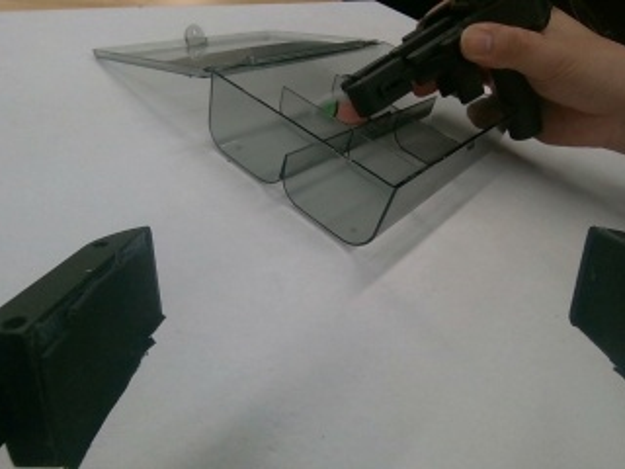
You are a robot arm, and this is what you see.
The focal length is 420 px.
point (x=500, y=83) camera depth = 28.6 cm
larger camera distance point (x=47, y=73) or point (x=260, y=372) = point (x=47, y=73)
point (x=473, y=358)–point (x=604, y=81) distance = 20.8 cm
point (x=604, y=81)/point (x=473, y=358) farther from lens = point (x=604, y=81)
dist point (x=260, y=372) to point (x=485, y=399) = 9.0 cm
